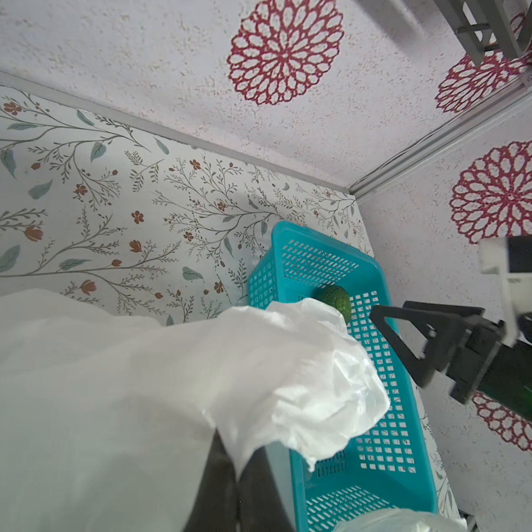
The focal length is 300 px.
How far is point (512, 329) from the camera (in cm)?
25.0
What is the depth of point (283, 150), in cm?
62.9
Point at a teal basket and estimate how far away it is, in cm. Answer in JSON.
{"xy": [375, 475], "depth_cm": 43.4}
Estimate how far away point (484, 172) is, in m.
0.640
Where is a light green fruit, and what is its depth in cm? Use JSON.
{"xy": [331, 294], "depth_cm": 52.7}
